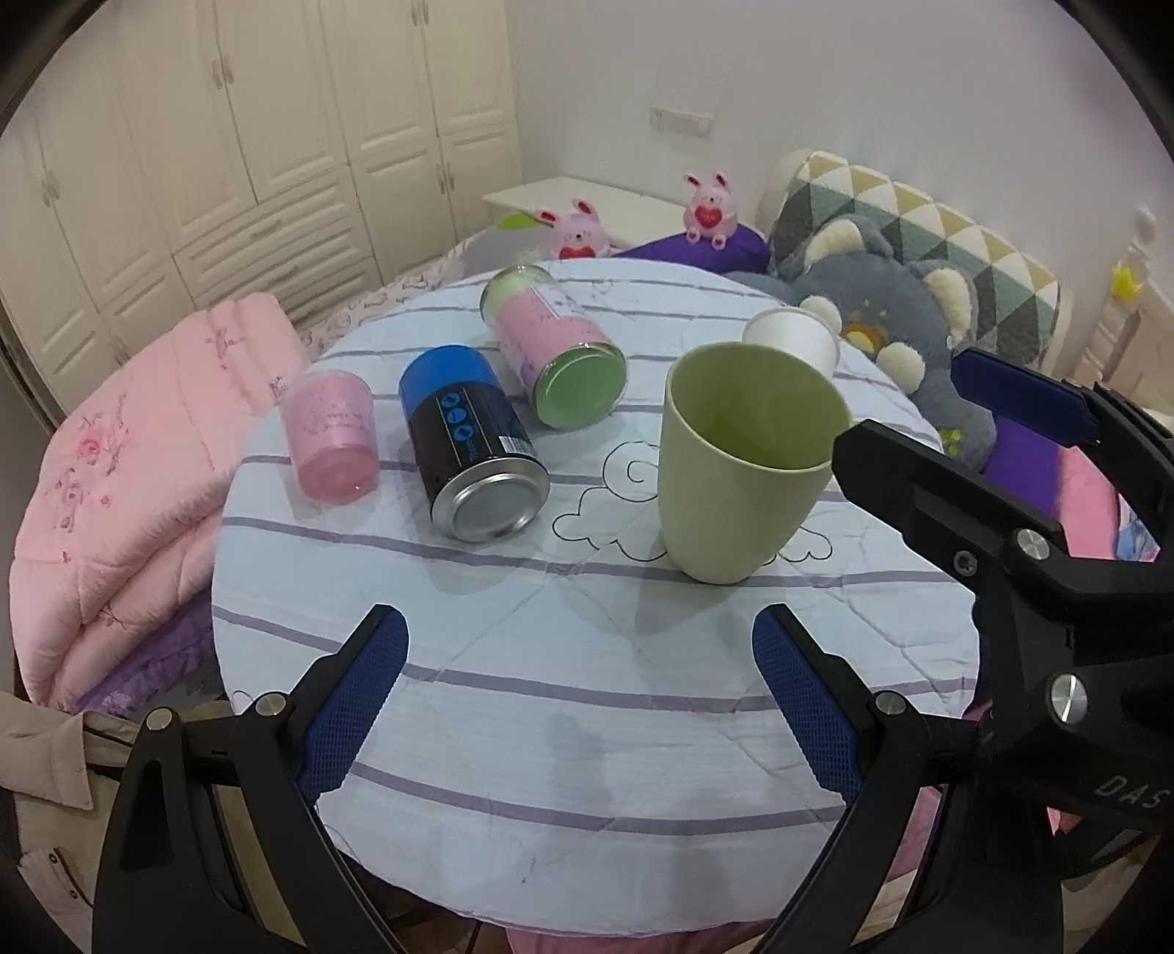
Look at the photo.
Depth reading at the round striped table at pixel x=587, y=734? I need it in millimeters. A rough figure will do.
178 millimetres
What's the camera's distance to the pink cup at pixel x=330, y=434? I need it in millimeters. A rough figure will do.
240 millimetres
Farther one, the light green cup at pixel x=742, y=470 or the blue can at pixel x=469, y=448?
the blue can
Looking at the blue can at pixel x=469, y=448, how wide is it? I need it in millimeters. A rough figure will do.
60 millimetres
